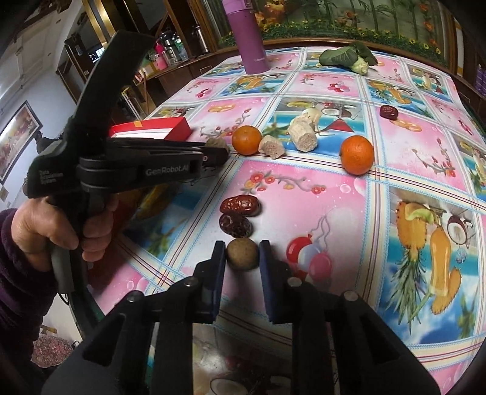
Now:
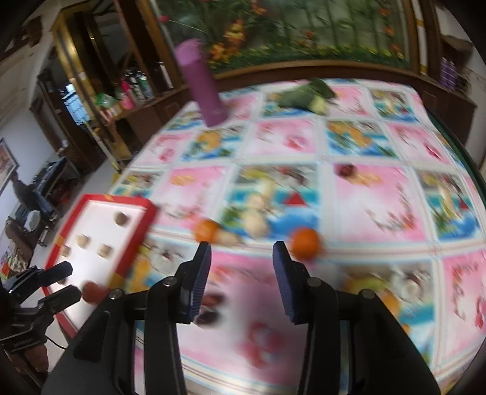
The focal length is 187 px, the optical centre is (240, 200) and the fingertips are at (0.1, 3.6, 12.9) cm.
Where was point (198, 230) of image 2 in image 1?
[240, 136]
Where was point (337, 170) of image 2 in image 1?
[381, 112]
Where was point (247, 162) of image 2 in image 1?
[290, 95]
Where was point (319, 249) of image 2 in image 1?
[370, 167]
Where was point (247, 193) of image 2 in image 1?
[291, 117]
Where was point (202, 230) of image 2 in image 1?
[245, 135]
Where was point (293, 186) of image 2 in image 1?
[339, 116]
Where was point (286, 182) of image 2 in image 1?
[332, 113]
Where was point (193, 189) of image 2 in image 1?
[232, 114]
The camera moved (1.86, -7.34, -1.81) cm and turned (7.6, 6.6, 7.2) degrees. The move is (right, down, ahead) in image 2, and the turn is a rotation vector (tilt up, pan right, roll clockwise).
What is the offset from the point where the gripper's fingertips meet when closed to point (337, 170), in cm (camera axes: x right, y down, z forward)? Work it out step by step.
In image 1: (381, 112)
Lens distortion: too large to triangulate
Depth by eye ~ 23.7 cm
Right of the camera ~ 13.7 cm
Down from the camera ~ -4.2 cm
From the fingertips = (right, down, depth) - fingertips = (13.7, -4.2, 23.7) - (0.1, 3.6, 12.9) = (13.6, -7.8, 10.8) cm
Between the fingers? no
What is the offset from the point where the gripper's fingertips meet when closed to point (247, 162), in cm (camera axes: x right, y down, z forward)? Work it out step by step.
In image 1: (290, 95)
Lens distortion: too large to triangulate
Depth by eye ~ 30.2 cm
Right of the camera ~ 1.0 cm
Down from the camera ~ -6.3 cm
From the fingertips = (right, down, depth) - fingertips = (1.0, -6.3, 30.2) - (0.1, 3.6, 12.9) = (0.9, -9.9, 17.3) cm
Between the fingers? no
